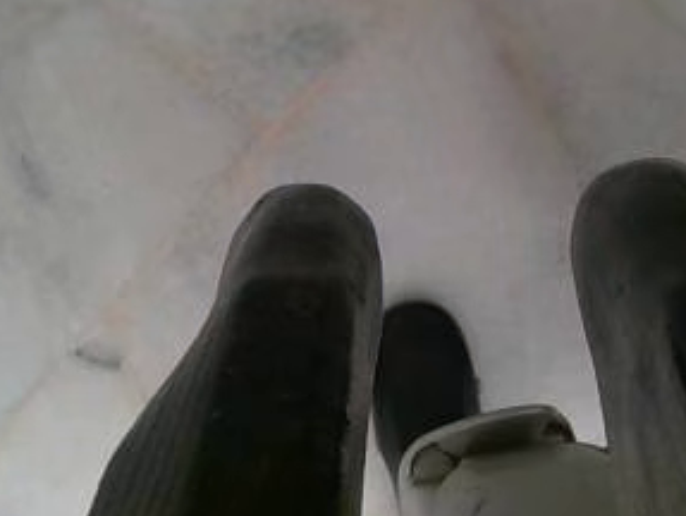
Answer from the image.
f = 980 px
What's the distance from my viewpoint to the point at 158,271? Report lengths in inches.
26.1
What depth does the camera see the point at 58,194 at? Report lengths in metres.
0.663
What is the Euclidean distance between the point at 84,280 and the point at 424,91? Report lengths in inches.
10.2
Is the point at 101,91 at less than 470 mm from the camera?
No.
